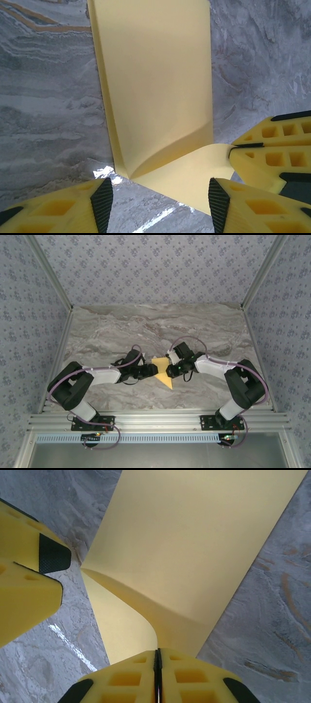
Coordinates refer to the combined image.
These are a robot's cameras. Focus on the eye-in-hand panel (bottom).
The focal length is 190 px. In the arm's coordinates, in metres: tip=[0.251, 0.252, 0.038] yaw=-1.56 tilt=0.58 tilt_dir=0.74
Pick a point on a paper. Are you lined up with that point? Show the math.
Paper: at (194, 537)
Spot straight below the gripper: (174, 643)
Gap right in the image ≈ 0.014 m
Gap up in the image ≈ 0.062 m
Image right, in the arm's axes = (cos(yaw), sin(yaw)) = (cos(-1.56), sin(-1.56)) = (0.011, -1.000)
Image up, in the arm's axes = (-sin(yaw), cos(yaw)) = (1.000, 0.011)
Move = gap right × image right + gap up × image up = 0.014 × (0.011, -1.000) + 0.062 × (1.000, 0.011) = (0.062, -0.013) m
Target = tip + move = (0.251, 0.252) + (0.062, -0.013) = (0.313, 0.239) m
Length of the move = √(0.062² + (-0.013)²) = 0.063 m
Lined up (within 0.02 m)? 0.063 ≥ 0.02, so no
